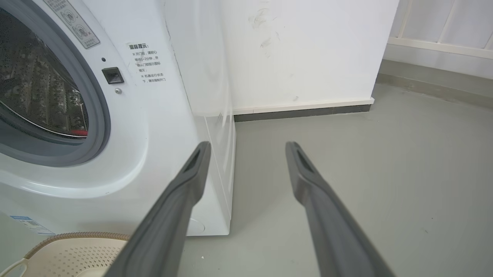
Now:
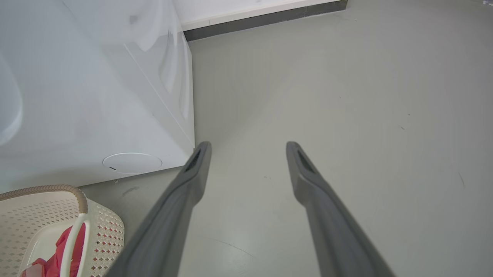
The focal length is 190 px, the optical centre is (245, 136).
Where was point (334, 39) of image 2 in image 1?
[359, 136]
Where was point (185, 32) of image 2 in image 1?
[234, 116]
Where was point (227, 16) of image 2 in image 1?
[268, 108]
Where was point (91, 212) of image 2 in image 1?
hidden
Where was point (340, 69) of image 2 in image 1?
[365, 164]
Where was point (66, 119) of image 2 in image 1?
[156, 186]
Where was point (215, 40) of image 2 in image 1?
[256, 124]
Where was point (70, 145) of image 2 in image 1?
[146, 203]
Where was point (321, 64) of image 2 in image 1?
[347, 157]
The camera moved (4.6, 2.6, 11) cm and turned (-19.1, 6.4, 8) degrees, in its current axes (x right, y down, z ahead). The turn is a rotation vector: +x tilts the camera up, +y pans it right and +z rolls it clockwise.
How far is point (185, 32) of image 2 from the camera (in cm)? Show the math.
Match in image 1: (234, 116)
Lens distortion: small
With the camera's turn undone = (234, 116) rotated by (19.1, -6.4, -8) degrees = (202, 50)
Disparity in y = 50 - 32 = 18 px
Pixels from centre = 50 - 136 = -86 px
Depth = (focal length × move down - pixels from centre × move ahead) / disparity = (190 × 2.6 - (-86) × 11) / 18 = (494 - (-946)) / 18 = 1440 / 18 = 80.0 cm
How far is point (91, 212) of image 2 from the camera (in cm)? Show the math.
Match in image 1: hidden, so can't triangulate
Depth by eye ≈ 32.1 cm
